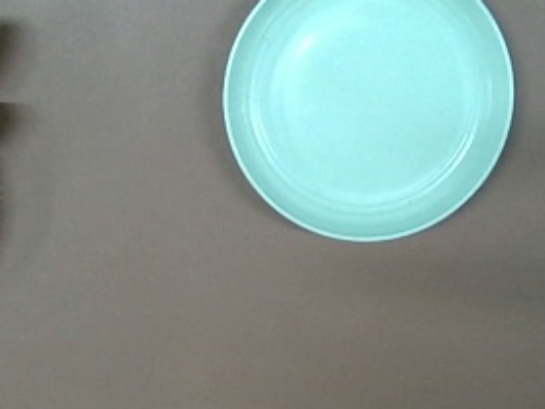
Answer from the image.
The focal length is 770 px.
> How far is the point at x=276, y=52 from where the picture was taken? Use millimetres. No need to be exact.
541
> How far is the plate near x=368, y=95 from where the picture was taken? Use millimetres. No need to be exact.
548
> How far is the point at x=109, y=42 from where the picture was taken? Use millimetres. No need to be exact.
555
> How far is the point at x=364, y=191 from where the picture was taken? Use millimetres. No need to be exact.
561
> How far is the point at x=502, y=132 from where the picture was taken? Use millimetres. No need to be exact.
538
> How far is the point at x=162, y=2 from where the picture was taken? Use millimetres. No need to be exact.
548
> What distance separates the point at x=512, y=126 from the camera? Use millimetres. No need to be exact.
554
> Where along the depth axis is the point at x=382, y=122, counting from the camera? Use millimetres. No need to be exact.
552
